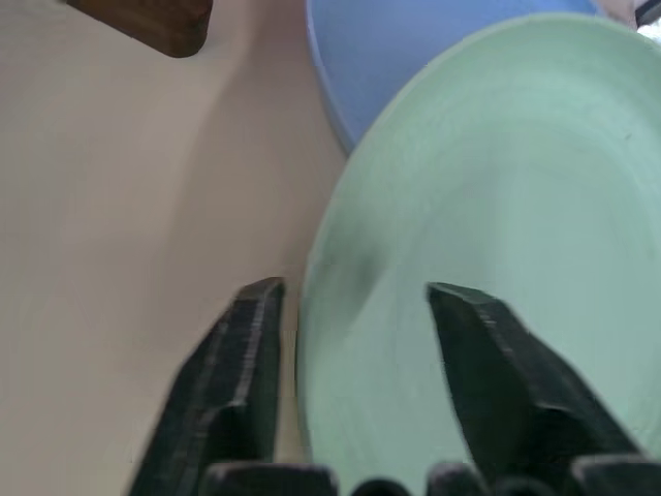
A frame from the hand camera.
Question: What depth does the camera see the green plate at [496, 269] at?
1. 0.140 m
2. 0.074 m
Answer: 1.

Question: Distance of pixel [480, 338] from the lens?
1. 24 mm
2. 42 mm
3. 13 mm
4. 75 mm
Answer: 4.

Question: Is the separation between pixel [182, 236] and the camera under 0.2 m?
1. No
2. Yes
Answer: 2.

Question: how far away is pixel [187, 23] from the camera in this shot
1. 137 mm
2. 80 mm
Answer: 1.

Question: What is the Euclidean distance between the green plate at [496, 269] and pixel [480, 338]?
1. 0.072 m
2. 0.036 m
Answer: 1.

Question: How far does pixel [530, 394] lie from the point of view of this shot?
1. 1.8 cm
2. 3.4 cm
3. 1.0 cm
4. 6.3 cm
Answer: 4.

